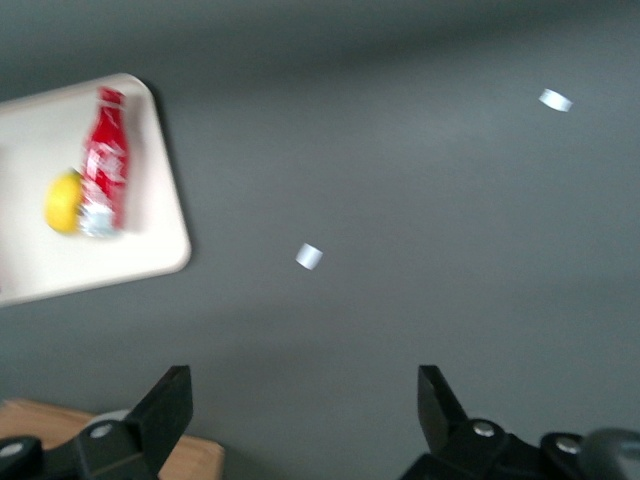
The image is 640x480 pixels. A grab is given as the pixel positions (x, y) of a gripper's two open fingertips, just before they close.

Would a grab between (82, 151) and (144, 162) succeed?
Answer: Yes

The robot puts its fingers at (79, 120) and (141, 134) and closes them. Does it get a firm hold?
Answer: No

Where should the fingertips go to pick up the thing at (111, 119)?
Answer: [[73, 162], [131, 190]]

